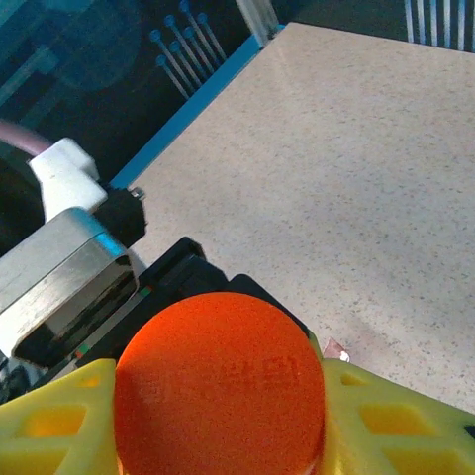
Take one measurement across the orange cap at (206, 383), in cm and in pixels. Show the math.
Real span ~ 4.2 cm
Opposite edges: (116, 383), (323, 383)
Span in pixels = 323 - 116 = 207 px
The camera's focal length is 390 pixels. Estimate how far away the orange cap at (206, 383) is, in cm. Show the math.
Depth = focal length * real span / span in pixels = 390 * 4.2 / 207 = 7.9 cm
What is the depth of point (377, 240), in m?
0.431
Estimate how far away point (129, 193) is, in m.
0.129
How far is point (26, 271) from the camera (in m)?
0.103
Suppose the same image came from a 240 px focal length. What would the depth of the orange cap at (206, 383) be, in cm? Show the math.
Depth = focal length * real span / span in pixels = 240 * 4.2 / 207 = 4.9 cm
